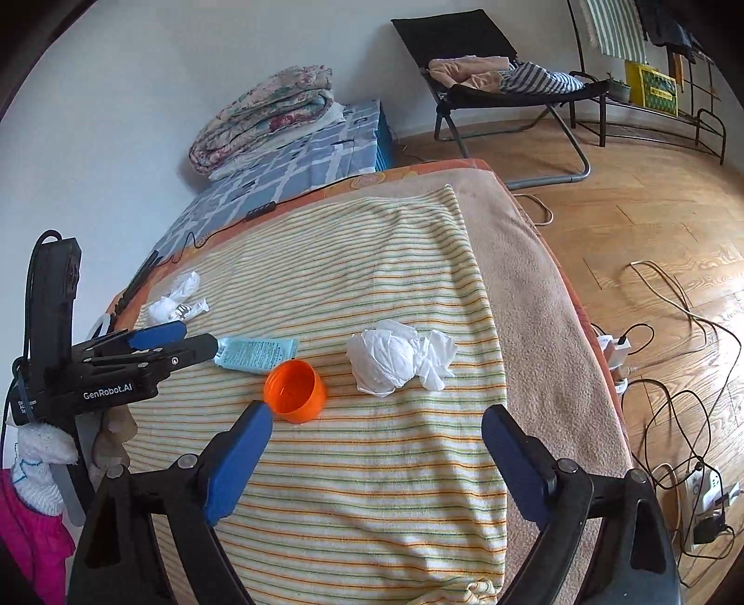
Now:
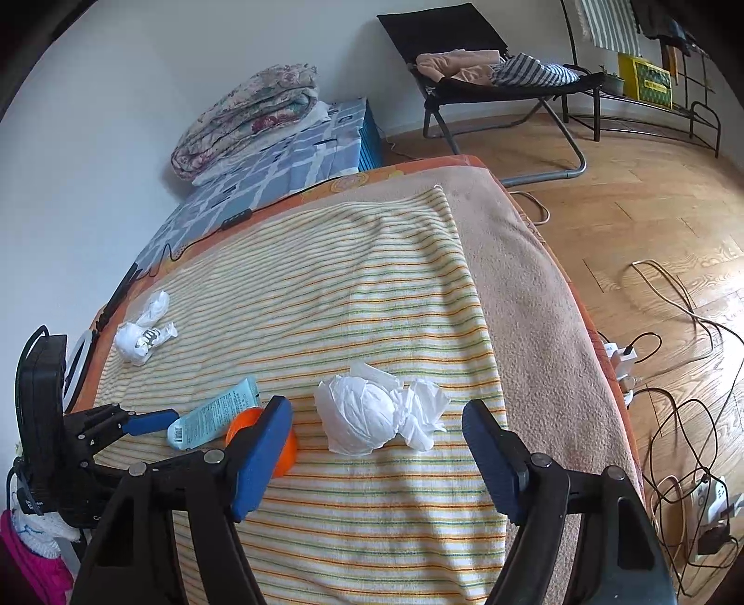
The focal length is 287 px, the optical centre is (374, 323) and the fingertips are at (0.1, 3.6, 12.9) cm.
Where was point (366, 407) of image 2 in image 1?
[391, 349]
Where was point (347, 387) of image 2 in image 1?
[376, 335]
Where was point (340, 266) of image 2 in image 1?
[364, 249]
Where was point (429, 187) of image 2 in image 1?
[440, 186]
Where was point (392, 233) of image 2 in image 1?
[408, 224]
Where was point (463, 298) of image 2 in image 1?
[468, 275]
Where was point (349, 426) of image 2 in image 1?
[377, 364]
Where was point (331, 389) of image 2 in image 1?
[362, 337]
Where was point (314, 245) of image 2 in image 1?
[340, 232]
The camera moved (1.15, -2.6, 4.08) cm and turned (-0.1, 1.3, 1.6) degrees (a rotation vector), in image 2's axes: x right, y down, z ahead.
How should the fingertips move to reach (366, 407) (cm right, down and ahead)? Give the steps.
Same point in image 1: (391, 349)
Lens distortion: small
With the camera's turn undone = (391, 349) rotated by (0.1, -1.3, -1.6) degrees = (385, 348)
Parallax in y = 348 − 407 = -59 px
Pixels from centre = 348 − 323 = 25 px
Depth = (focal length × move down − pixels from centre × move ahead) ÷ parallax = (287 × (-2.6) − 25 × 4.08) ÷ (-59) = (-746.2 − 102) ÷ (-59) = -848.2 ÷ (-59) = 14.4 cm
Right of the camera = (x − centre x) × depth ÷ focal length = (366 − 374) × 14.4 ÷ 287 = -0.4 cm
Down from the camera = (y − centre y) × depth ÷ focal length = (407 − 323) × 14.4 ÷ 287 = 4.2 cm
Offset = (right, down, depth) − fingertips = (-0.4, 4.2, 14.4) − (0.1, 3.6, 12.9) = (-0.5, 0.6, 1.5) cm
If I closed now, would that point be between the fingertips? maybe
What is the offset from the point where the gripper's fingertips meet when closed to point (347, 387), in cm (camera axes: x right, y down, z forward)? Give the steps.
Same point in image 1: (376, 335)
Lens distortion: small
With the camera's turn undone = (376, 335) rotated by (0.1, -1.3, -1.6) degrees = (370, 335)
Parallax in y = 335 − 387 = -52 px
Pixels from centre = 335 − 323 = 12 px
Depth = (focal length × move down − pixels from centre × move ahead) ÷ parallax = (287 × (-2.6) − 12 × 4.08) ÷ (-52) = (-746.2 − 48.96) ÷ (-52) = -795.16 ÷ (-52) = 15.3 cm
Right of the camera = (x − centre x) × depth ÷ focal length = (347 − 374) × 15.3 ÷ 287 = -1.4 cm
Down from the camera = (y − centre y) × depth ÷ focal length = (387 − 323) × 15.3 ÷ 287 = 3.4 cm
Offset = (right, down, depth) − fingertips = (-1.4, 3.4, 15.3) − (0.1, 3.6, 12.9) = (-1.5, -0.2, 2.4) cm
If I closed now, would that point be between the fingertips? no
